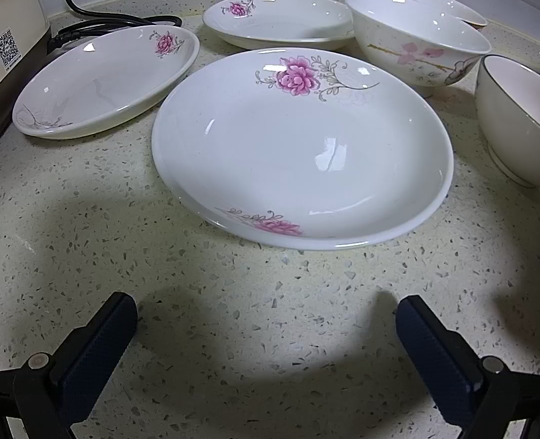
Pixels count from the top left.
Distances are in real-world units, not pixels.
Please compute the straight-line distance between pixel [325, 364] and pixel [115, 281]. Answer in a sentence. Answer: The vector from pixel [325, 364] to pixel [115, 281] has a length of 0.086 metres.
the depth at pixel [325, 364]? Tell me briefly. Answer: The distance between the lens and pixel [325, 364] is 0.099 metres.
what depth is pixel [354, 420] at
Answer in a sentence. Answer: From the look of it, pixel [354, 420] is 0.087 metres from the camera.
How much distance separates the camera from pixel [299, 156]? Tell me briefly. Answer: Measured from the camera, pixel [299, 156] is 0.152 metres away.
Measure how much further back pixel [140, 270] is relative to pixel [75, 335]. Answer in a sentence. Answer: The camera's distance to pixel [140, 270] is greater than its distance to pixel [75, 335] by 0.044 metres.
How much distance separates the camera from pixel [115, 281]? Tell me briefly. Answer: The image puts pixel [115, 281] at a depth of 0.113 metres.
